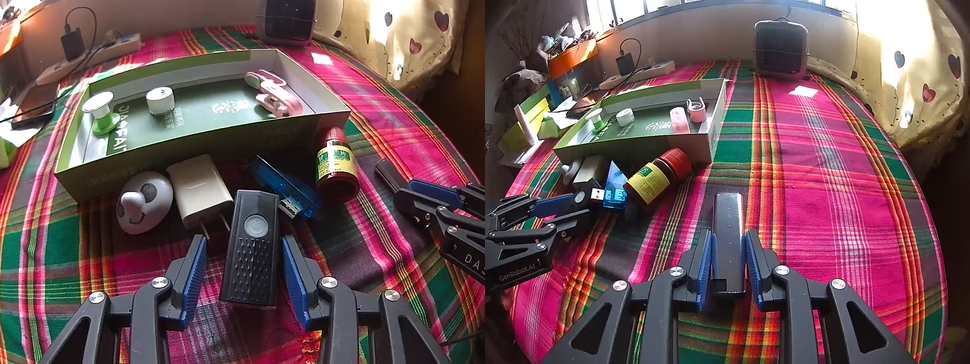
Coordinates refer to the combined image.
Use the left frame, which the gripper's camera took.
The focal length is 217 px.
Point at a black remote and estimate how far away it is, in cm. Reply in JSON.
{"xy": [253, 247], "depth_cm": 10.6}
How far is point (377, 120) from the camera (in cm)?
22.6
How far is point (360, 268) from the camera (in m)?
0.121
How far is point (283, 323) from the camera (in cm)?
10.2
